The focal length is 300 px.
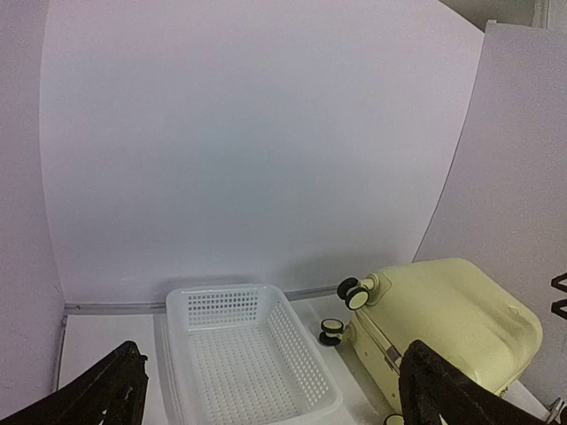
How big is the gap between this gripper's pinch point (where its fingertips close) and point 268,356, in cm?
59.1

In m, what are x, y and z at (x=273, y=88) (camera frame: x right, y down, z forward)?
(-0.005, -0.233, 0.563)

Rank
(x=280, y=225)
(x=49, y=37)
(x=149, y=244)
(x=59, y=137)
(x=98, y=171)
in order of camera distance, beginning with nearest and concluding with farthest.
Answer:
(x=49, y=37) < (x=59, y=137) < (x=98, y=171) < (x=149, y=244) < (x=280, y=225)

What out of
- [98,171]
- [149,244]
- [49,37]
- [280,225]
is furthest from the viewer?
[280,225]

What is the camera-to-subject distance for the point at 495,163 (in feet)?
2.49

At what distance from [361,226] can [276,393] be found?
1.681ft

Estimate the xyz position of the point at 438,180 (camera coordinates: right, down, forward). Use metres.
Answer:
(0.550, -0.094, 0.922)

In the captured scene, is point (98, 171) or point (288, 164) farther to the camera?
point (288, 164)

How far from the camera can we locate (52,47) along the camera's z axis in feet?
1.18

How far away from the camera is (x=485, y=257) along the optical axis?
0.80 metres

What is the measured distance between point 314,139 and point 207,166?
241 mm

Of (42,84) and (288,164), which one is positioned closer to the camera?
(42,84)

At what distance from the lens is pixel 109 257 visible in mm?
578

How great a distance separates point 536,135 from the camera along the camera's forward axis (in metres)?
0.62

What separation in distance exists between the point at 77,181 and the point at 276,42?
0.46m

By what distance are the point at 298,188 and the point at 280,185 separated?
0.05 meters

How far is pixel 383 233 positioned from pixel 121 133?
30.48 inches

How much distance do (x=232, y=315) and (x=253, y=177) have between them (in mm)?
321

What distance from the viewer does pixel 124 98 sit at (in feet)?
1.51

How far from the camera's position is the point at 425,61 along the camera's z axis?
67.7cm

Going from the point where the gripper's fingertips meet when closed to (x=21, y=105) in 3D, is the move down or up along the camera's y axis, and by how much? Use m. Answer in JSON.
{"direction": "up", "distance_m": 0.205}

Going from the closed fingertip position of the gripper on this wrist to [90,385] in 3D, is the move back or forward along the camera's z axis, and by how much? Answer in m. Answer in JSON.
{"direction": "back", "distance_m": 0.032}

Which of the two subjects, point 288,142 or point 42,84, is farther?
point 288,142

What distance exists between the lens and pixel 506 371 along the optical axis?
1.264 ft

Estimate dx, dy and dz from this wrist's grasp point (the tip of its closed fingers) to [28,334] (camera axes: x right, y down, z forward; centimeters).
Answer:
(-39.4, 14.9, 24.9)

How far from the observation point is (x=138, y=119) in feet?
1.60

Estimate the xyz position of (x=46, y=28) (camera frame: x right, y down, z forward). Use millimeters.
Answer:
(-380, -297, 339)
